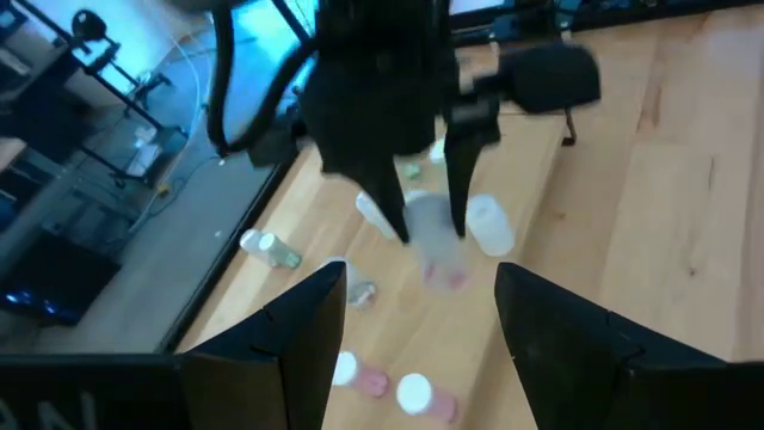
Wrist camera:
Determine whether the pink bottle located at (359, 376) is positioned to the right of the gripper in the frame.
no

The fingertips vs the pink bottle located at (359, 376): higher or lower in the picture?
higher

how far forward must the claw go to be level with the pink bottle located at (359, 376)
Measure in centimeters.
15.2

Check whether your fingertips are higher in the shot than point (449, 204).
no

